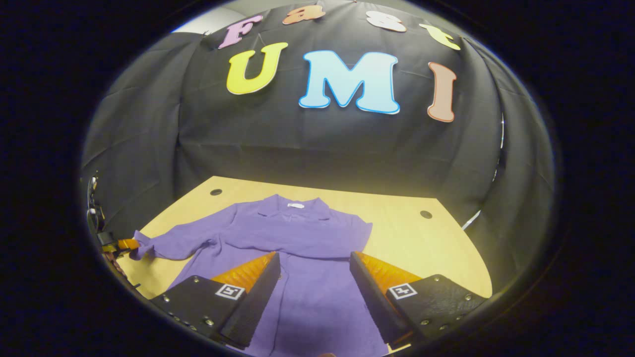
[request] Depth estimate for the purple button-up garment at pixel (x=297, y=248), please. A rough figure will do.
[reply] about 337 millimetres
[request] I'm checking: the spot at pixel (x=245, y=107) further than 300 millimetres from the camera?
[reply] yes
[request] Say the depth of the spot at pixel (x=293, y=215). A rough figure will do.
[reply] about 473 millimetres
